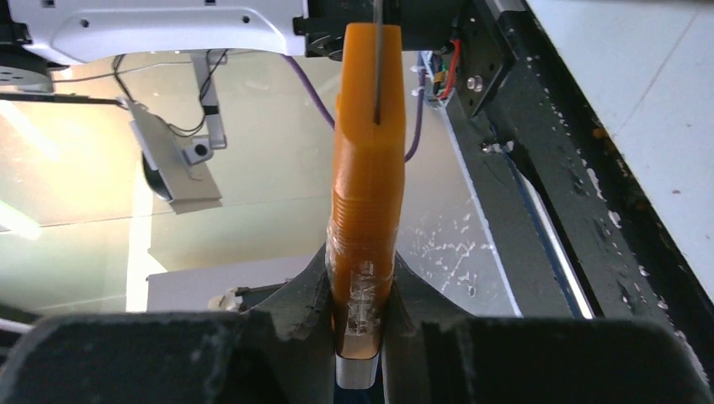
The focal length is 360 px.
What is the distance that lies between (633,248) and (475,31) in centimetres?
20.6

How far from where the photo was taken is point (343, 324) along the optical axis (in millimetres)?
87

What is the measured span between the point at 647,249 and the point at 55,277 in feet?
7.365

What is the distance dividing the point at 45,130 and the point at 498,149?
1447 mm

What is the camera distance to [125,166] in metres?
1.333

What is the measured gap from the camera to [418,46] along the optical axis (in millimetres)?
333

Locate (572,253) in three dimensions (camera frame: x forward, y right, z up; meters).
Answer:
(0.238, 0.140, -0.034)

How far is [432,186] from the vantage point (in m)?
0.440

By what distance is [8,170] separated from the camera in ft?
4.065

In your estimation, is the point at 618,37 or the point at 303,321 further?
the point at 618,37

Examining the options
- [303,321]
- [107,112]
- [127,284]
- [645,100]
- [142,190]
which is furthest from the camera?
[127,284]

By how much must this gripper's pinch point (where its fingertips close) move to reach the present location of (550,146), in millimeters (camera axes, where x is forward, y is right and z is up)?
(95, 130, 56)

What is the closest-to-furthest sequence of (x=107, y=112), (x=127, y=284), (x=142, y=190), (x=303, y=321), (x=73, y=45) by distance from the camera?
(x=303, y=321)
(x=73, y=45)
(x=107, y=112)
(x=142, y=190)
(x=127, y=284)

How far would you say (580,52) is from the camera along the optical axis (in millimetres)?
215

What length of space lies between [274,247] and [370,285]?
6.249ft

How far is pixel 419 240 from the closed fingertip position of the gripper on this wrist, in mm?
363

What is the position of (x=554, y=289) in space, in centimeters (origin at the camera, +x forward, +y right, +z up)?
(25.0, 13.5, -6.0)

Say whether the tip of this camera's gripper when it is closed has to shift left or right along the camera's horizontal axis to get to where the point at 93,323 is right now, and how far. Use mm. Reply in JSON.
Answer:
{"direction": "left", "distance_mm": 25}

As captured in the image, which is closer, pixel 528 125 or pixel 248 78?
pixel 528 125

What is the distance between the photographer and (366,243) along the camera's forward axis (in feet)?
0.235

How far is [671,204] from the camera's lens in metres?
0.174

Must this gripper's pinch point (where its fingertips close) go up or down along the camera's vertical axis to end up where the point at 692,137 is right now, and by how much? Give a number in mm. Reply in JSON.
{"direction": "up", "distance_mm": 47}

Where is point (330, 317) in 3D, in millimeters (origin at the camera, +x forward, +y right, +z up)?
(83, -7, -26)

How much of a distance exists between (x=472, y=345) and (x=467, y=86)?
1.033ft

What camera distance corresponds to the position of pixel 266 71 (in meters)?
1.207

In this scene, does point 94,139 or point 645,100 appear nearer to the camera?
point 645,100

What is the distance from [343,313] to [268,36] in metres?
0.261
